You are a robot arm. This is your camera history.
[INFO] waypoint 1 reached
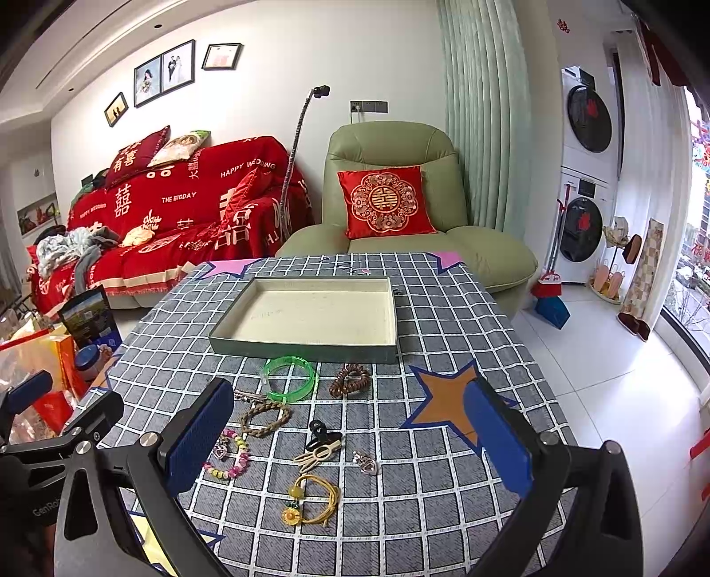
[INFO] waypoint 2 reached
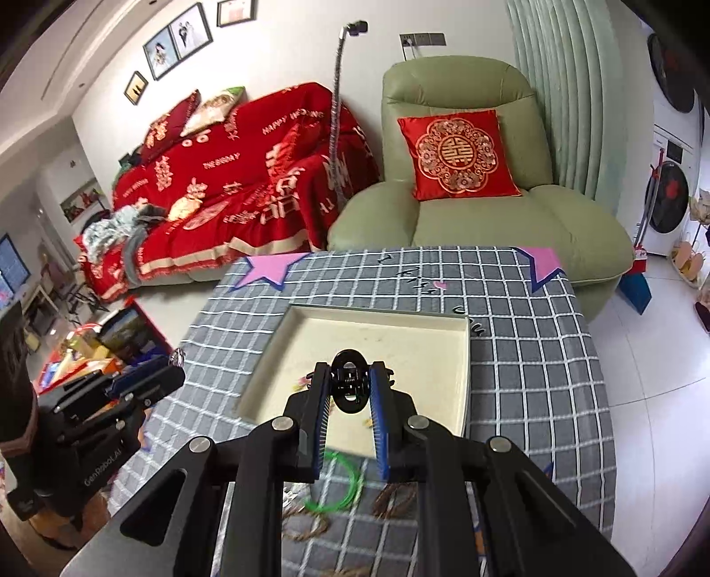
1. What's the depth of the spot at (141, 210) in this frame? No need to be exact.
1480 mm
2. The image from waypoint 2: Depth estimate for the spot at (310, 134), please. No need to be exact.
1041 mm
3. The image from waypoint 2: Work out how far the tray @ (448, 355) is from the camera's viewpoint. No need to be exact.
357 mm
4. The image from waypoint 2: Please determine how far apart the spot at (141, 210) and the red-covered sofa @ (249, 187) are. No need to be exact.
907 mm
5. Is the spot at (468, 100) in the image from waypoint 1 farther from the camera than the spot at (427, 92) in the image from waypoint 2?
yes
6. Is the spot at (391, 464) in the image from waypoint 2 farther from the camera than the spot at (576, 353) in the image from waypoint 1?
no
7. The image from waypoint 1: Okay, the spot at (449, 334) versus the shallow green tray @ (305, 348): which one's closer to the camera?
the shallow green tray @ (305, 348)
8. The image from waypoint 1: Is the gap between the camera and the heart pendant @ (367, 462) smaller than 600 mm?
yes
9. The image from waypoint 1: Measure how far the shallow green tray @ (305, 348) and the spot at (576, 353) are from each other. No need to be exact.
1516 mm
